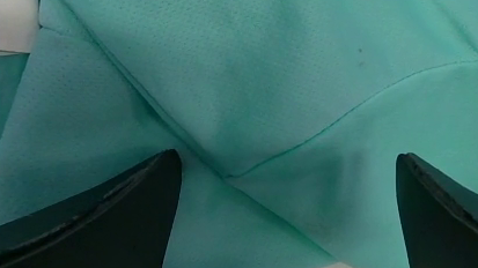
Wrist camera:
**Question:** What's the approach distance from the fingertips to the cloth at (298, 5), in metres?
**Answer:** Around 0.056 metres

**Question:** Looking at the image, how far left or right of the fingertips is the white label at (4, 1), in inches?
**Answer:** 3.1 inches left

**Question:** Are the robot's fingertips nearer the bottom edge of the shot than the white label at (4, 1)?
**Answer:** Yes

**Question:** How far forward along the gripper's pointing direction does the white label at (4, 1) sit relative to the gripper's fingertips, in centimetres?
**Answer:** Around 2.0 centimetres

